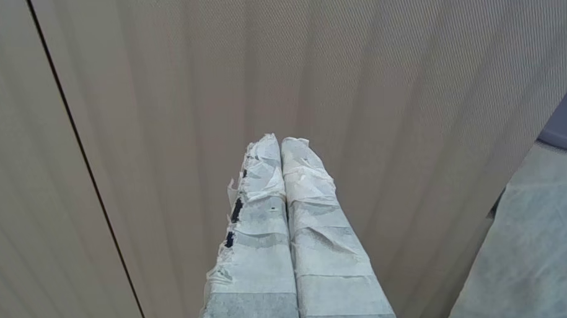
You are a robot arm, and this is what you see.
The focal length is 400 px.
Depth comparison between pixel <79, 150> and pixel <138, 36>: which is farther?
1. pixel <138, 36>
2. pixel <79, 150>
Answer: 2. pixel <79, 150>
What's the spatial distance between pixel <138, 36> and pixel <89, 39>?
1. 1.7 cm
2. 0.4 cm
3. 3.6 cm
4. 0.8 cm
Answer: 3. 3.6 cm
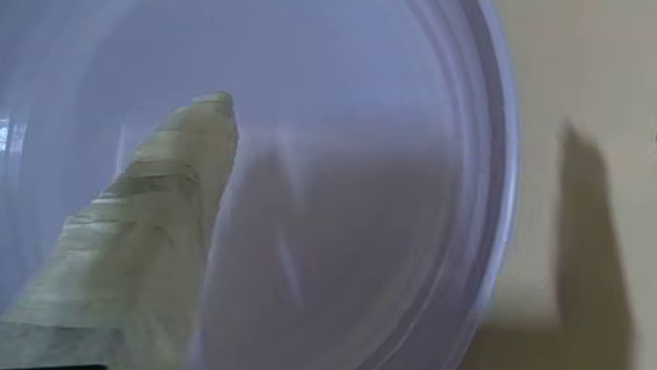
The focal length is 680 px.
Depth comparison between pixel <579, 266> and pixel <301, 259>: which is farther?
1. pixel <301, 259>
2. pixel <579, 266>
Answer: 1. pixel <301, 259>
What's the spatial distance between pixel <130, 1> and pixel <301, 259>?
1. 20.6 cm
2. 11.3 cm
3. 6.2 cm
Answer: 2. 11.3 cm
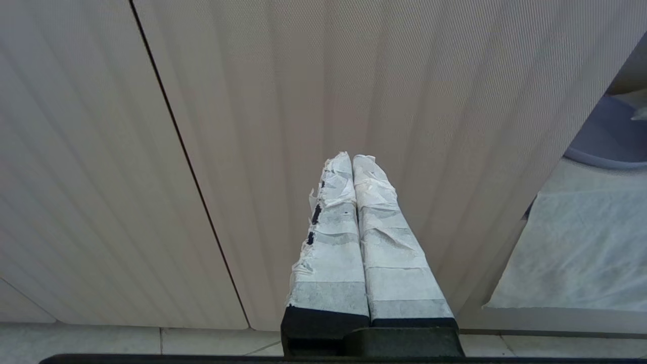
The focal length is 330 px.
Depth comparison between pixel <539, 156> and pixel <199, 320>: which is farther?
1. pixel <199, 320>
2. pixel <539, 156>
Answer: 1. pixel <199, 320>
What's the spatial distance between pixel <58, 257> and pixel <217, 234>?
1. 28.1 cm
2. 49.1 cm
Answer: 1. 28.1 cm
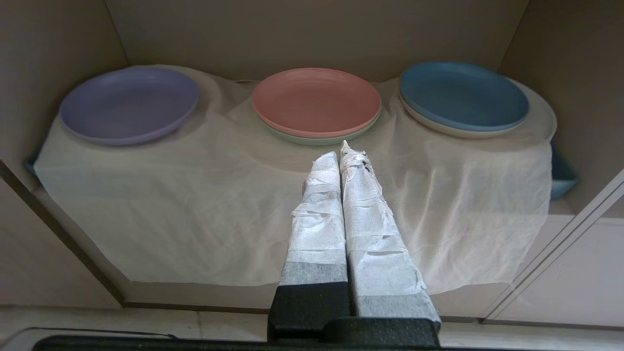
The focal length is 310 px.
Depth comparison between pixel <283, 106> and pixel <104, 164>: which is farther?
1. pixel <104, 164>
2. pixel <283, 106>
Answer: 2. pixel <283, 106>
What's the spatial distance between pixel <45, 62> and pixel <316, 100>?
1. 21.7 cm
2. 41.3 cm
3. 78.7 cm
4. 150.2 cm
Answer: 2. 41.3 cm
